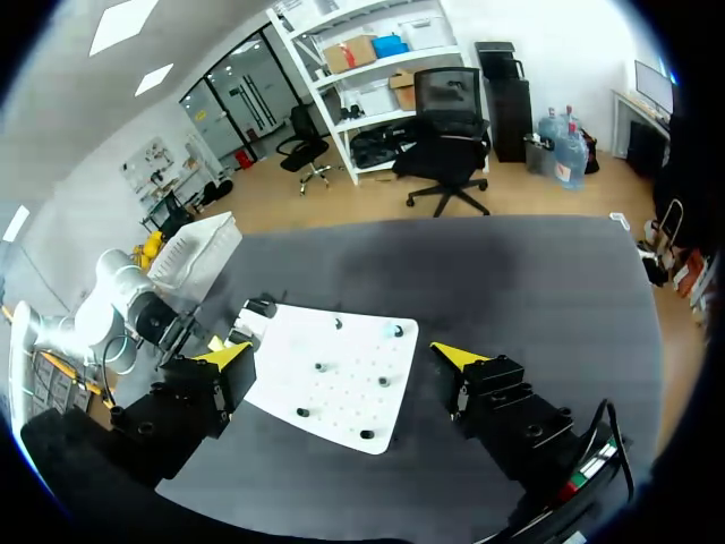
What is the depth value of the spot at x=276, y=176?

122.6 in.

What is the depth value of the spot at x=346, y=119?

66.5 in.

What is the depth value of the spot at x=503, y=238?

11.6 in.

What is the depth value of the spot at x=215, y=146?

153.5 in.

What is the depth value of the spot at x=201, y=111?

129.5 in.

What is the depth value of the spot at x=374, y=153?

70.8 in.

